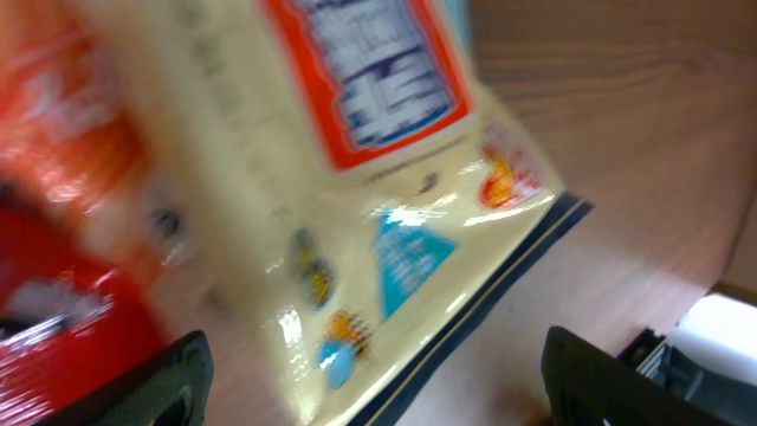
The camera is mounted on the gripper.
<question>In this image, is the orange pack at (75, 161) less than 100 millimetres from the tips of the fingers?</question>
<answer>Yes</answer>
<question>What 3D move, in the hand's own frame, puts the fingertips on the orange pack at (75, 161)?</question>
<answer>Left by 64 millimetres, up by 47 millimetres and forward by 7 millimetres</answer>
